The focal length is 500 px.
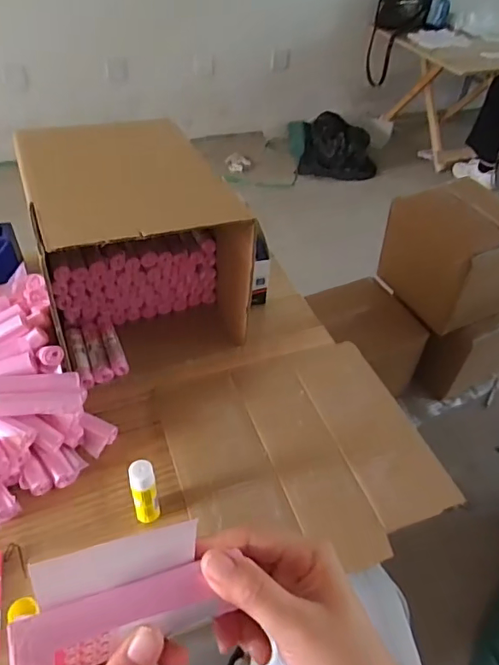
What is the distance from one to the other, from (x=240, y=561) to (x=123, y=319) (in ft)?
2.241

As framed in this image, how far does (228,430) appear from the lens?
76.1 centimetres

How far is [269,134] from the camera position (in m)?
2.714

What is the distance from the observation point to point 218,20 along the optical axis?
7.798 feet

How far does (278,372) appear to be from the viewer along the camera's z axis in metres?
0.851

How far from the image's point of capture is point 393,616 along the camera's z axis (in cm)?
60.3

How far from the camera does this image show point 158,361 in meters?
0.864

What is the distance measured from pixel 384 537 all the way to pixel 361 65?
258.0 cm

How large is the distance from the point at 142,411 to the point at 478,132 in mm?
2283

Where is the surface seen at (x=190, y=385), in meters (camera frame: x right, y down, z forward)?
(-0.097, 0.085, 0.820)

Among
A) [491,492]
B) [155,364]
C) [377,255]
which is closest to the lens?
[155,364]

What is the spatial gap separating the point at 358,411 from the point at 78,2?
229.9 centimetres

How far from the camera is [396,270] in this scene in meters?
1.389

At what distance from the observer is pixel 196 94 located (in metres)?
2.478

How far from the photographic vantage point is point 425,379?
54.66 inches

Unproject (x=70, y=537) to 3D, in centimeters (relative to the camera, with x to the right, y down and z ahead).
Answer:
(-22.7, 25.9, 63.9)

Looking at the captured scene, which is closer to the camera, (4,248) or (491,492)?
(4,248)

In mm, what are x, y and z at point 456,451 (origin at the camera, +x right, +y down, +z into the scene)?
(553, 318, 1345)

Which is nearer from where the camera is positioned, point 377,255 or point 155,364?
point 155,364

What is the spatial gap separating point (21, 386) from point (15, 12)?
2.169 meters

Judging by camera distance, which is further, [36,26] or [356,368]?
[36,26]

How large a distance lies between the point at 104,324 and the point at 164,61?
1964mm

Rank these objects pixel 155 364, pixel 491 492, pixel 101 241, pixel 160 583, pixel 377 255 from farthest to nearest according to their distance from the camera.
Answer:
pixel 377 255, pixel 491 492, pixel 155 364, pixel 101 241, pixel 160 583
